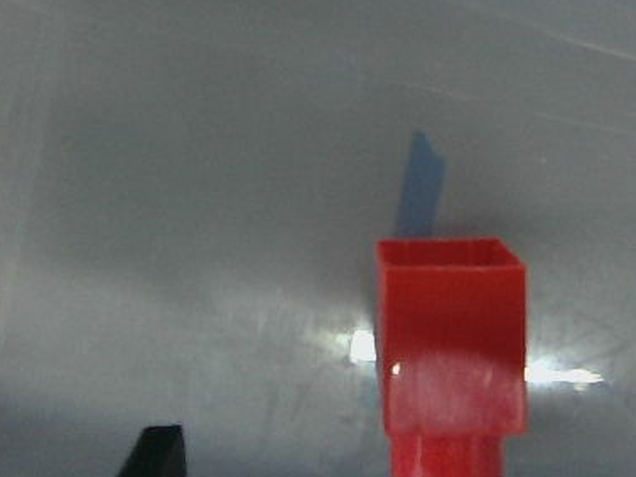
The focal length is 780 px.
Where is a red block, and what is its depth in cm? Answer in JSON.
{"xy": [452, 294], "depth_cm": 16.7}
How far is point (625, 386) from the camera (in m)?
0.206
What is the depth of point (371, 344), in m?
0.203
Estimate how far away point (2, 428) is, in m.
0.202
